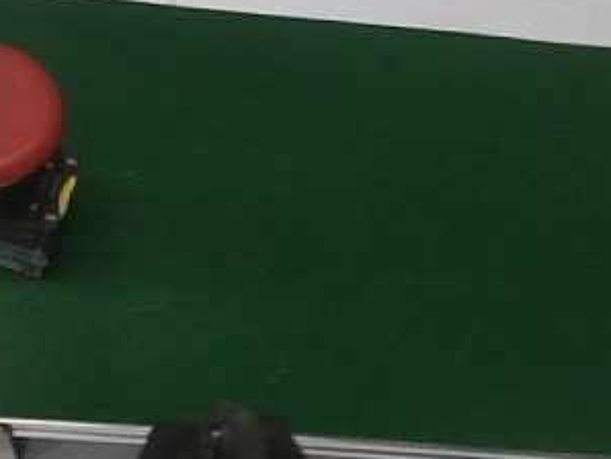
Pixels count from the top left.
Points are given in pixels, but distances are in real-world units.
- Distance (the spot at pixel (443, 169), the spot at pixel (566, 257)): 48 millimetres
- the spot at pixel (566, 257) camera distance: 335 millimetres
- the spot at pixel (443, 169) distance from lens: 340 millimetres
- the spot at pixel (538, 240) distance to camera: 336 millimetres
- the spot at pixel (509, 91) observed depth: 356 millimetres
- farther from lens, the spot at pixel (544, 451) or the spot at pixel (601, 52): the spot at pixel (601, 52)
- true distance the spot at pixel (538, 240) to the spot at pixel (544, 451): 69 millimetres
